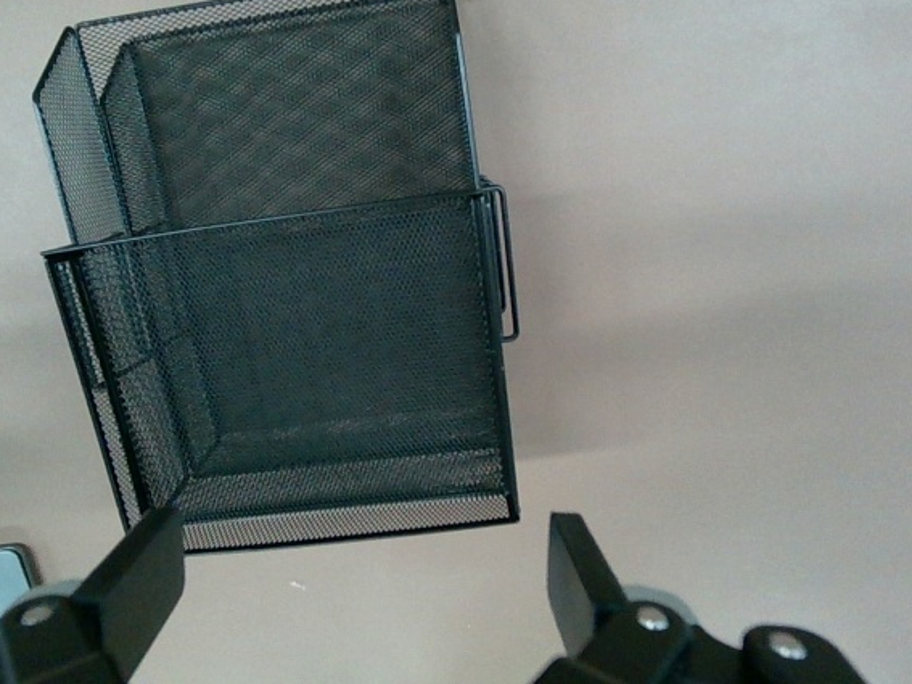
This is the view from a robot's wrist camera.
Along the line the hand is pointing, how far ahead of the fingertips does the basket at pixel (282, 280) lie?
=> Roughly 33.5 cm ahead of the tips.
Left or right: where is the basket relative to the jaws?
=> Left for the basket.
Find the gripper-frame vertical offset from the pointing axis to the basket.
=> About 3.6 cm up.
